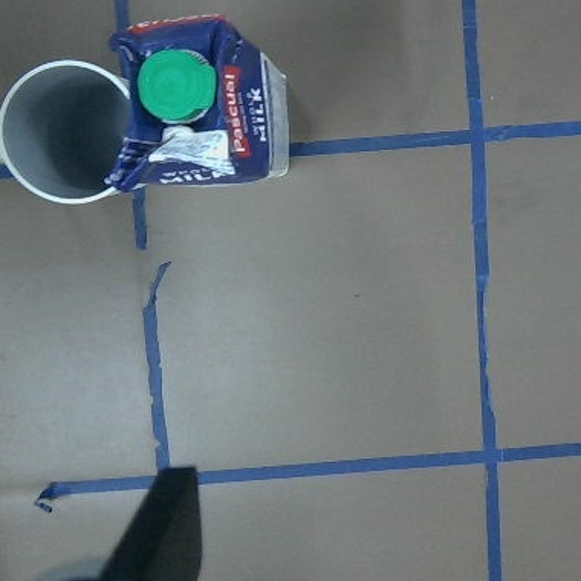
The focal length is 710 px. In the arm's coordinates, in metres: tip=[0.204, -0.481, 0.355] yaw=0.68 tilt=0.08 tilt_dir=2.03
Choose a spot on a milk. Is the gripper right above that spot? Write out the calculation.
Milk: pixel (194, 107)
Where the gripper would land: (368, 283)
Error right in the image ≈ -0.078 m
Error up in the image ≈ 0.104 m
Image right, in the arm's axes = (cos(yaw), sin(yaw)) = (cos(0.68), sin(0.68)) = (0.778, 0.629)
Image up, in the arm's axes = (-sin(yaw), cos(yaw)) = (-0.629, 0.778)
Move = error right × image right + error up × image up = -0.078 × (0.778, 0.629) + 0.104 × (-0.629, 0.778) = (-0.126, 0.032) m
Target = tip + move = (0.204, -0.481) + (-0.126, 0.032) = (0.078, -0.449) m
Length of the move = √((-0.126)² + 0.032²) = 0.130 m
Lined up (within 0.02 m)? 0.130 ≥ 0.02, so no
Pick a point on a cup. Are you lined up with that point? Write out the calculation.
Cup: pixel (57, 133)
Where the gripper would land: (368, 283)
Error right in the image ≈ -0.207 m
Error up in the image ≈ 0.110 m
Image right, in the arm's axes = (cos(yaw), sin(yaw)) = (cos(0.68), sin(0.68)) = (0.778, 0.629)
Image up, in the arm's axes = (-sin(yaw), cos(yaw)) = (-0.629, 0.778)
Move = error right × image right + error up × image up = -0.207 × (0.778, 0.629) + 0.110 × (-0.629, 0.778) = (-0.230, -0.045) m
Target = tip + move = (0.204, -0.481) + (-0.230, -0.045) = (-0.026, -0.526) m
Length of the move = √((-0.230)² + (-0.045)²) = 0.234 m
Lined up (within 0.02 m)? 0.234 ≥ 0.02, so no
